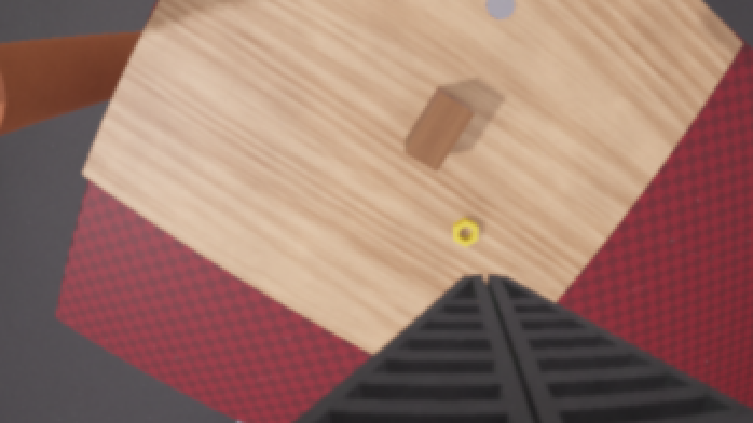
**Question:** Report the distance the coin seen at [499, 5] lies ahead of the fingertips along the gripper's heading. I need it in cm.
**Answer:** Approx. 29.9 centimetres.

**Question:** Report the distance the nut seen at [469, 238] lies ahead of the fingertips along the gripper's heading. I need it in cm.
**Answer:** Approx. 29.2 centimetres.

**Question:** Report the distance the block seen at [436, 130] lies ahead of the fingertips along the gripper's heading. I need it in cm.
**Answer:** Approx. 25.6 centimetres.

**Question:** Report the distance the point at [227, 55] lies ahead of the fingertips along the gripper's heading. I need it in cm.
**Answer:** Approx. 29.6 centimetres.

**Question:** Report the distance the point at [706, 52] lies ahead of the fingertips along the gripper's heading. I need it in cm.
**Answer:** Approx. 30.6 centimetres.

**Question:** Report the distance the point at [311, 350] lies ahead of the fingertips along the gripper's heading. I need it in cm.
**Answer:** Approx. 29.5 centimetres.

